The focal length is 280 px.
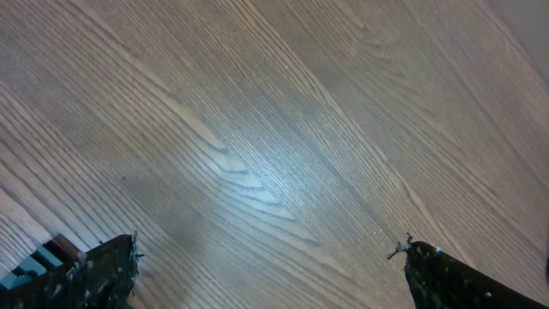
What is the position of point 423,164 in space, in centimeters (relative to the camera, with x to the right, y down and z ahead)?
(23.5, 1.5, 44.0)

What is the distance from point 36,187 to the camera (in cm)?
29.6

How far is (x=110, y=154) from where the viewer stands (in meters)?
0.32

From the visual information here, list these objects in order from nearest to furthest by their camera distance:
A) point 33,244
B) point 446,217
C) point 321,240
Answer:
1. point 33,244
2. point 321,240
3. point 446,217

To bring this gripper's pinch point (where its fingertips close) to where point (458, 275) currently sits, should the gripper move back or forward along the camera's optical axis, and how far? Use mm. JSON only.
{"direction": "back", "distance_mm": 25}

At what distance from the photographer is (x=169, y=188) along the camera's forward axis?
13.12 inches

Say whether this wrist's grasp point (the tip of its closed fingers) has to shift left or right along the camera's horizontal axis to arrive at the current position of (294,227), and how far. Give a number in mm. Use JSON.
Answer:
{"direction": "right", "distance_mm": 27}

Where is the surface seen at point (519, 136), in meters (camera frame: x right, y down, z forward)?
(0.447, -0.035, 0.506)

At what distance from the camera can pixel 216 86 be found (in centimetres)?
35.7

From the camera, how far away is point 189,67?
0.35m

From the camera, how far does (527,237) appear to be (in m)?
0.49

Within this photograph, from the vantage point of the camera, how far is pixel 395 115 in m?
0.43

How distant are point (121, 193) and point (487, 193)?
1.853 ft

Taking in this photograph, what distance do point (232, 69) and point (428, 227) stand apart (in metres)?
0.38

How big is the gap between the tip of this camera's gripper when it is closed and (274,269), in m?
0.29

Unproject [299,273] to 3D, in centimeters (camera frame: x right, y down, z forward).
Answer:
(3.2, 15.8, 37.2)

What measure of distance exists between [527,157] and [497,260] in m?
0.20

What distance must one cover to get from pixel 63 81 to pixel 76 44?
0.152 feet

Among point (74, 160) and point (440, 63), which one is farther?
point (440, 63)

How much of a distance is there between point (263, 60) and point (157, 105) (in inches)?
5.89

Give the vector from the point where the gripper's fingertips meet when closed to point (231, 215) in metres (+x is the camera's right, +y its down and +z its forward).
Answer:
(-0.055, 0.043, 0.256)

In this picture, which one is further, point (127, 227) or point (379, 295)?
point (379, 295)

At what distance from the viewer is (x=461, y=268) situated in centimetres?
7.2

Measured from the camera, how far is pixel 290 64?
0.39 m

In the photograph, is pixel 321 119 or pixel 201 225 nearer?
pixel 201 225

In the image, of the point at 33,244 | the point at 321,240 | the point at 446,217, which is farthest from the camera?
the point at 446,217

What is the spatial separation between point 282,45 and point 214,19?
0.318ft
